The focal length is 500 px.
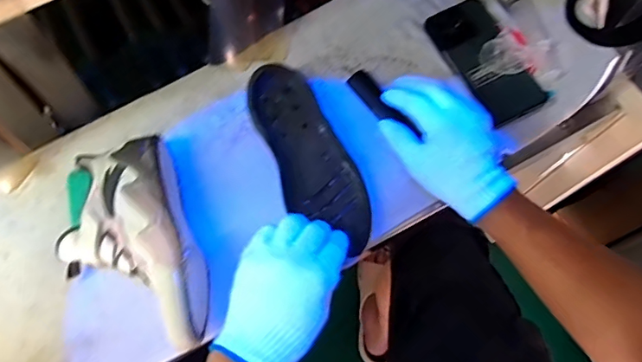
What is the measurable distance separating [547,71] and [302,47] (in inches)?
11.77

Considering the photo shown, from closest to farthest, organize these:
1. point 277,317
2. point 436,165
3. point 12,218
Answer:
point 277,317 < point 436,165 < point 12,218

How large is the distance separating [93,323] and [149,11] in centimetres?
43.3

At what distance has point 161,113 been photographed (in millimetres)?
612

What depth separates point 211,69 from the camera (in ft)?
2.073

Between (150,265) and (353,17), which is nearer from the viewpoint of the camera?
(150,265)

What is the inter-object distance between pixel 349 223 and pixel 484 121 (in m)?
0.183

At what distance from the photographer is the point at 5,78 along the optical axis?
505 millimetres

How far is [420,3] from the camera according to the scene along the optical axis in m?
0.647

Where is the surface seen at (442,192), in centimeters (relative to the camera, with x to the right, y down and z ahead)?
(12.9, 1.2, 53.2)

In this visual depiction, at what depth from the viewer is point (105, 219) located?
1.666 feet

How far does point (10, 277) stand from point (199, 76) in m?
0.315

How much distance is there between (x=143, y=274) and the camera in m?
0.495

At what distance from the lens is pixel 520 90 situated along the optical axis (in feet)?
1.927

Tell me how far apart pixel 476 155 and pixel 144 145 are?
1.143ft

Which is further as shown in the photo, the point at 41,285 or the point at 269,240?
the point at 41,285

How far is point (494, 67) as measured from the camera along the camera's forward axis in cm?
58.4

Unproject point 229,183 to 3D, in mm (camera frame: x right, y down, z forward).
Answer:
(-108, 2, 589)

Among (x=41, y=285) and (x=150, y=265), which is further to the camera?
(x=41, y=285)

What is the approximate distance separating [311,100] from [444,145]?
16.5 cm

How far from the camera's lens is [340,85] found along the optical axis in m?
0.612

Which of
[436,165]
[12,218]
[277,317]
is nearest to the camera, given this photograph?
[277,317]

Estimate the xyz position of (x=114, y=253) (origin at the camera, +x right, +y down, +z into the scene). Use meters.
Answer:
(-0.212, 0.074, 0.509)
